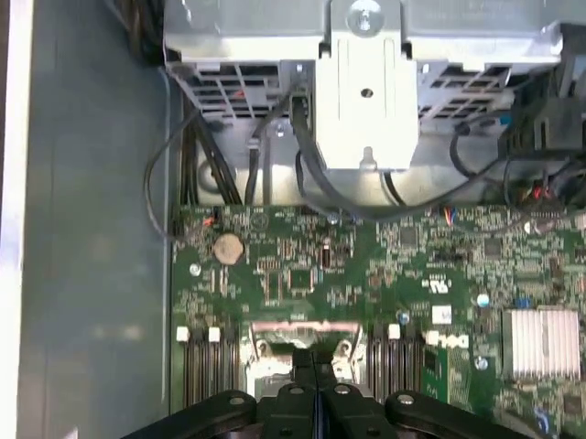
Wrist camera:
[request] Let me know the depth of the green board seen at <412, 275>. Round it.
[reply] roughly 25cm
[request] Is the spot at <157, 318> out past 40cm from the camera? (Y/N)
[reply] N
[request] Give the depth of the spot at <361, 334> relative to the camera. Round it.
[reply] roughly 25cm
[request] Who's farther from the camera here, the spot at <117, 333> or the spot at <431, 208>?
[reply] the spot at <431, 208>
[request] Work out how far the spot at <48, 136> is from the camera's viewpoint. Round it.
[reply] roughly 13cm
[request] Please report the distance between the lens and the spot at <517, 401>. Round it.
[reply] roughly 24cm
[request] Depth of the spot at <345, 46> from the viewer? Round it.
[reply] roughly 17cm
